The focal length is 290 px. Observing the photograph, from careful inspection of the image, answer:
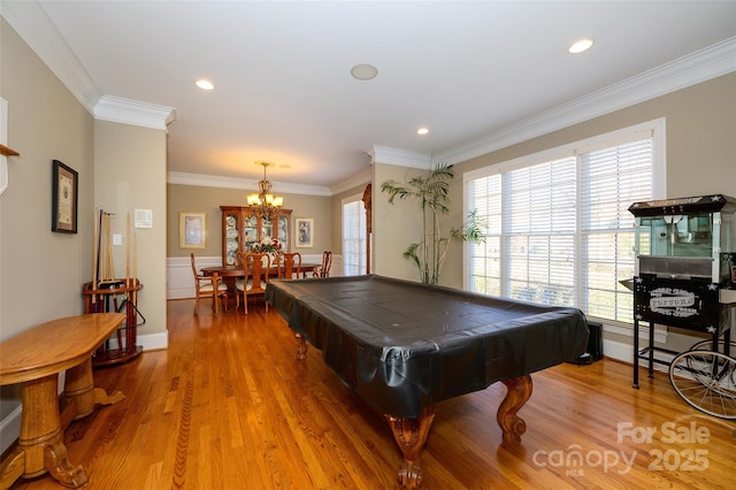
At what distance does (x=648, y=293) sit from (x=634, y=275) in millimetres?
341

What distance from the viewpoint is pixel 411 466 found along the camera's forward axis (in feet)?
4.38

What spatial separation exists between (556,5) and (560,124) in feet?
5.80

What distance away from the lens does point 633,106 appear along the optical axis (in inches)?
108

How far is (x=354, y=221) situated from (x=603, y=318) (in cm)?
476

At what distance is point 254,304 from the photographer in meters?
5.65

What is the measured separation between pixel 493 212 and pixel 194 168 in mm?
5460

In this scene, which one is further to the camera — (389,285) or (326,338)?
(389,285)

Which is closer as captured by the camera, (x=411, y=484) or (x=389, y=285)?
(x=411, y=484)

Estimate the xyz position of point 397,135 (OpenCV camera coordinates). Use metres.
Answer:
(0.40, -1.50, 3.96)

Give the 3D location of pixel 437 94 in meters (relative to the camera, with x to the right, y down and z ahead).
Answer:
(0.69, -1.50, 2.91)

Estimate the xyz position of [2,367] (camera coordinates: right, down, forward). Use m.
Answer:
(-1.57, 0.53, 1.25)

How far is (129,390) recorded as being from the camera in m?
2.30

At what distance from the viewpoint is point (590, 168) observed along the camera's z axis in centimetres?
305

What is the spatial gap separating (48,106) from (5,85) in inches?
20.9

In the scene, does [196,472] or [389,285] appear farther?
[389,285]

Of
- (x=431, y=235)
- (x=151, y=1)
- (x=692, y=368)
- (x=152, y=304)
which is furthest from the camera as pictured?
(x=431, y=235)

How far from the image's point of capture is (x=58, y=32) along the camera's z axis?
2.01 metres

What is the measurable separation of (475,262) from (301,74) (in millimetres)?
3285

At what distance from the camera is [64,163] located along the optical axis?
7.74ft

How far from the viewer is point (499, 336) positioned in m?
1.31

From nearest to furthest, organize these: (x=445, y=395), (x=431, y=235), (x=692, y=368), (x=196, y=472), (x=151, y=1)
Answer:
(x=445, y=395) < (x=196, y=472) < (x=151, y=1) < (x=692, y=368) < (x=431, y=235)

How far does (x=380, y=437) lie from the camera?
1.74 m
